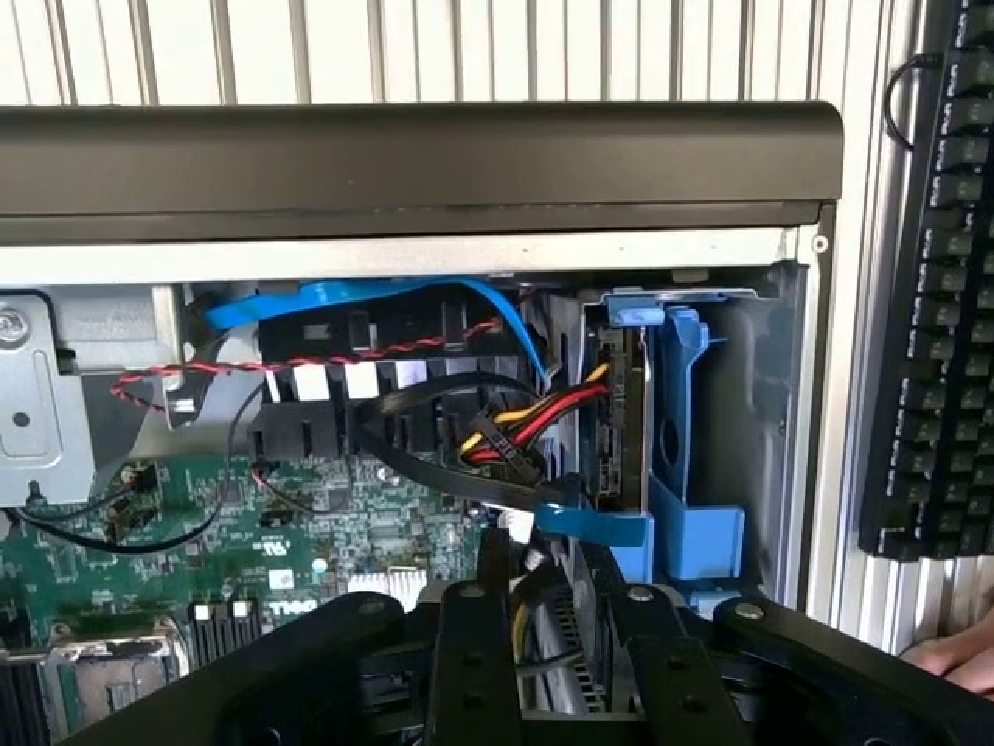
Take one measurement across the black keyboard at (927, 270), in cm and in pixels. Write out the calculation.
Real size ≈ 28.0 cm
Opposite edges: (927, 70), (927, 557)
Size in pixels = 557 - 70 = 487 px
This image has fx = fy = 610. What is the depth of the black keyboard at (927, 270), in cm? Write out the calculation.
Distance = focal length * real size / size in pixels = 610 * 28.0 / 487 = 35.1 cm
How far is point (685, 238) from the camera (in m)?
0.18
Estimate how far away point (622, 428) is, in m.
0.20
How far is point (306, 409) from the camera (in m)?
0.25
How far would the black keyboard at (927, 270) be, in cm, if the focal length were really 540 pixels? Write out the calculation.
Distance = focal length * real size / size in pixels = 540 * 28.0 / 487 = 31.0 cm
